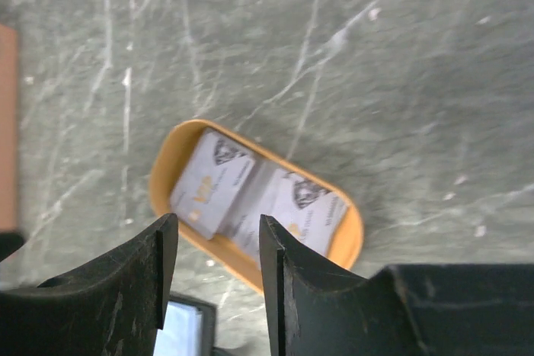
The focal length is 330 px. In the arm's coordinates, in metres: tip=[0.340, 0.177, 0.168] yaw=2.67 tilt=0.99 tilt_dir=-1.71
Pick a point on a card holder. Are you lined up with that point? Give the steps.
Card holder: at (235, 254)
Where the gripper would land if it went straight down: (302, 209)
Gap right in the image ~ -0.066 m
Gap up in the image ~ -0.045 m
Image right, in the arm's axes = (cos(yaw), sin(yaw)) = (cos(2.67), sin(2.67)) = (-0.891, 0.454)
Image up, in the arm's axes = (-sin(yaw), cos(yaw)) = (-0.454, -0.891)
Move = gap right * image right + gap up * image up = -0.066 * (-0.891, 0.454) + (-0.045) * (-0.454, -0.891) = (0.079, 0.010) m
New position = tip + move = (0.340, 0.177) + (0.079, 0.010) = (0.419, 0.187) m
Length of the move = sqrt(0.079**2 + 0.010**2) = 0.080 m
Lined up (within 0.02 m)? 0.080 >= 0.02, so no
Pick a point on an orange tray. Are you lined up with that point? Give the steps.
Orange tray: at (176, 150)
Where the gripper would land if it went straight down: (302, 209)
Gap right in the image ~ -0.115 m
Gap up in the image ~ 0.055 m
Image right, in the arm's axes = (cos(yaw), sin(yaw)) = (cos(2.67), sin(2.67)) = (-0.891, 0.454)
Image up, in the arm's axes = (-sin(yaw), cos(yaw)) = (-0.454, -0.891)
Move = gap right * image right + gap up * image up = -0.115 * (-0.891, 0.454) + 0.055 * (-0.454, -0.891) = (0.077, -0.101) m
New position = tip + move = (0.340, 0.177) + (0.077, -0.101) = (0.417, 0.076) m
Length of the move = sqrt(0.077**2 + (-0.101)**2) = 0.127 m
Lined up (within 0.02 m)? 0.127 >= 0.02, so no
